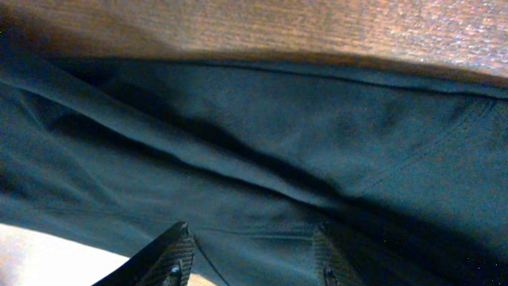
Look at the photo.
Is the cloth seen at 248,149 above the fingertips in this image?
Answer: Yes.
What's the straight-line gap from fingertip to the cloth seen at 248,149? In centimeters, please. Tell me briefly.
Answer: The distance separating the cloth seen at 248,149 from the fingertips is 5.2 centimetres.
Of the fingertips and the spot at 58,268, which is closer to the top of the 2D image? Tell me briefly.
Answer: The fingertips are nearer the top of the 2D image than the spot at 58,268.
